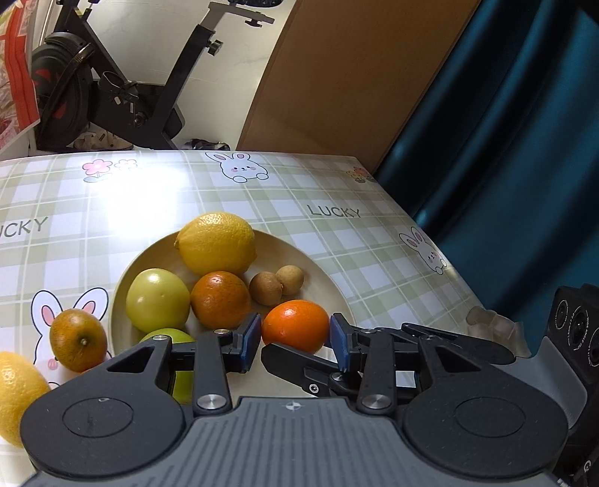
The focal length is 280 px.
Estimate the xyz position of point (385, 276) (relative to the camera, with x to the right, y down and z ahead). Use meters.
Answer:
(0.112, 0.028, 0.329)

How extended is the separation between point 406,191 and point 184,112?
3.141ft

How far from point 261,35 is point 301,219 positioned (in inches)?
35.85

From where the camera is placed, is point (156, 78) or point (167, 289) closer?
point (167, 289)

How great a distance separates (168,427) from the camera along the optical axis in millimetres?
48

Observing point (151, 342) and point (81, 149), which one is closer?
point (151, 342)

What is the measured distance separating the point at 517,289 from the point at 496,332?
155 millimetres

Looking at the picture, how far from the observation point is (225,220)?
0.207 m

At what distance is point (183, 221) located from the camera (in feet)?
0.878

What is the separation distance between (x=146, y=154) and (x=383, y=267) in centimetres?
34.2

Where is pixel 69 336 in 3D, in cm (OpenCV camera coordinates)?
(-13.1, 4.9, 12.0)

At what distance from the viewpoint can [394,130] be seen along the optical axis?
52.9cm

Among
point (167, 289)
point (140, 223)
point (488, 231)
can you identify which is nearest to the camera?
point (167, 289)

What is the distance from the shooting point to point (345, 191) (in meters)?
0.436

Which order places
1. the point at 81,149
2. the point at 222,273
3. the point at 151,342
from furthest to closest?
the point at 81,149 > the point at 222,273 > the point at 151,342

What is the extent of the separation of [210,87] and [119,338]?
1105 millimetres

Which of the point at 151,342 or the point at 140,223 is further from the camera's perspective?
the point at 140,223

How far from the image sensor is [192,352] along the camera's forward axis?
9.3cm

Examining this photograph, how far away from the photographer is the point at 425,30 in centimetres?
35.9

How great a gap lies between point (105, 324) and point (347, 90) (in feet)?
1.763

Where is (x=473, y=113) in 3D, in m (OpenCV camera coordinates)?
(0.345, -0.269, 0.407)

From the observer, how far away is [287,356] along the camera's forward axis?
0.125 metres

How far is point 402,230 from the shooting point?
1.396ft
